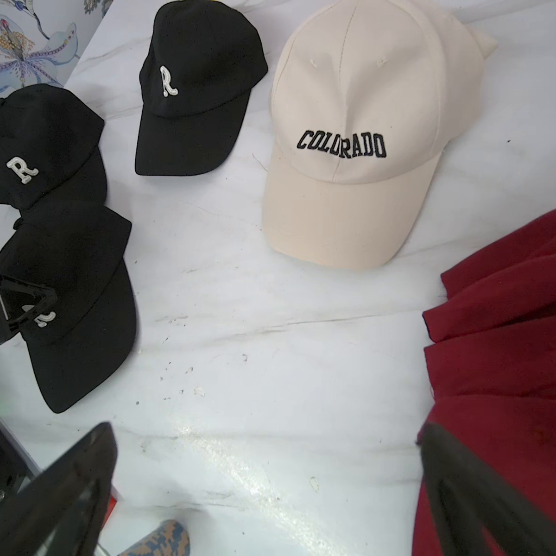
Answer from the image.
end effector to the soft glare seen at (241, 471) axial:
122 mm
the soft glare seen at (241, 471) lateral side:
left
EE vertical move in image to aim at the soft glare seen at (241, 471):
down
